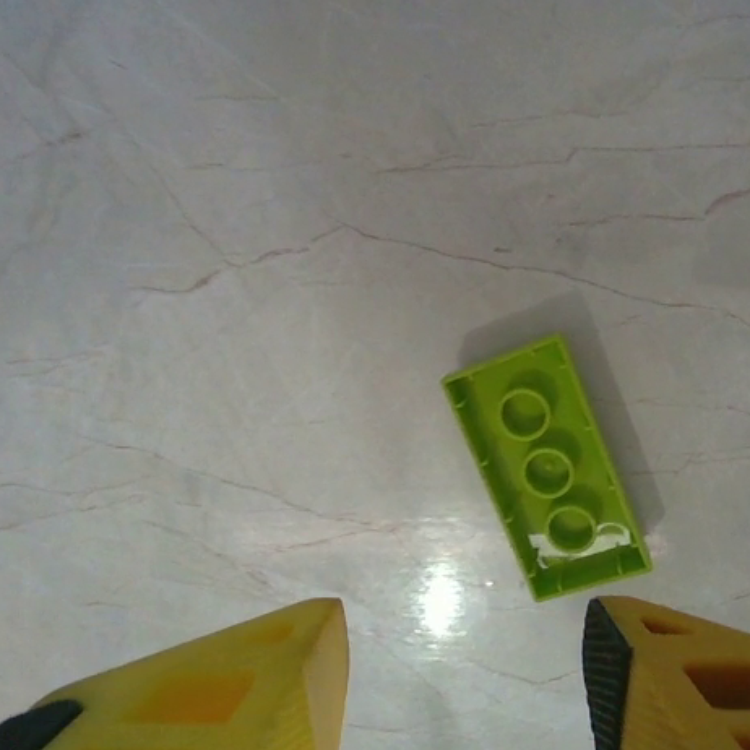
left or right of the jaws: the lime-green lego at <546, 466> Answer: right
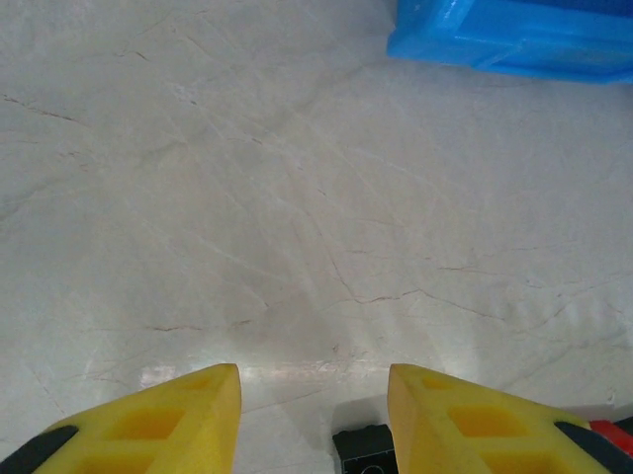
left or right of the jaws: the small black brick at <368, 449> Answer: right
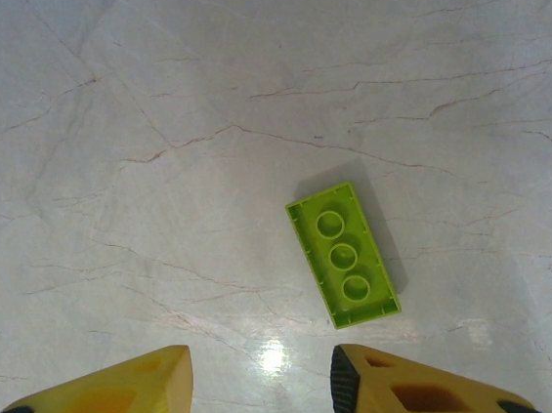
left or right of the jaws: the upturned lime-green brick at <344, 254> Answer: right
